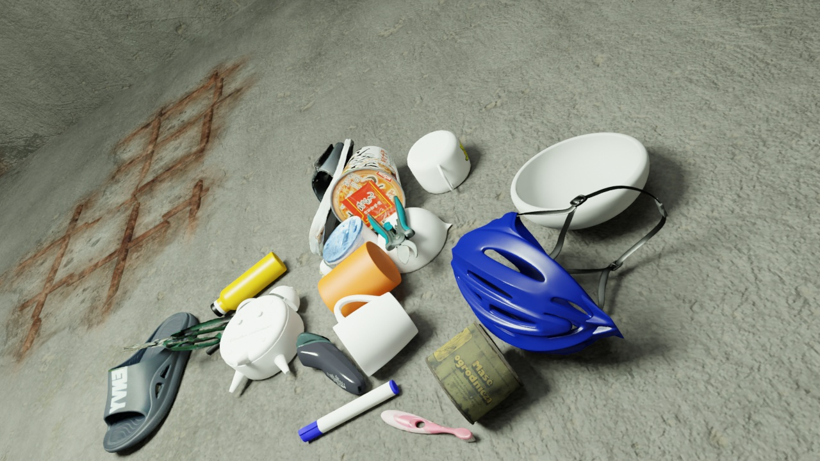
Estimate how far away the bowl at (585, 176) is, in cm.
77.3
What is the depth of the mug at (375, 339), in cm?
79.3
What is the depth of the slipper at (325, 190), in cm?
106.1
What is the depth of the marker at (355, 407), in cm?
75.8
